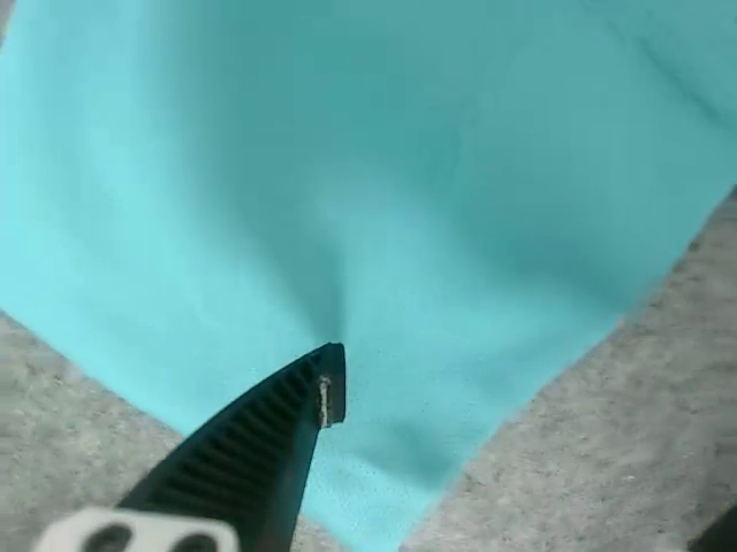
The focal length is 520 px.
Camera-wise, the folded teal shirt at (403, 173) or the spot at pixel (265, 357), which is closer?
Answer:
The nearer to the camera, of the folded teal shirt at (403, 173) and the spot at pixel (265, 357), is the folded teal shirt at (403, 173).
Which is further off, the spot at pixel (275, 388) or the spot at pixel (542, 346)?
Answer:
Of the spot at pixel (275, 388) and the spot at pixel (542, 346), the camera is farther from the spot at pixel (542, 346).
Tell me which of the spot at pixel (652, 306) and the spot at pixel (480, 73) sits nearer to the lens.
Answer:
Checking the spot at pixel (652, 306) against the spot at pixel (480, 73), the one with less depth is the spot at pixel (480, 73).
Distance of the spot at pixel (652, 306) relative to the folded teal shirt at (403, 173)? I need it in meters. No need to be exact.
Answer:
From the folded teal shirt at (403, 173) to the spot at pixel (652, 306) it is 0.08m.
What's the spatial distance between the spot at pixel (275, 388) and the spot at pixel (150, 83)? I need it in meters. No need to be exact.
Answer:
Measured point to point, the spot at pixel (275, 388) and the spot at pixel (150, 83) are 0.09m apart.
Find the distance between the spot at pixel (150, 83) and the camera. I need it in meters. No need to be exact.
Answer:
The z-distance from the camera to the spot at pixel (150, 83) is 0.14m.
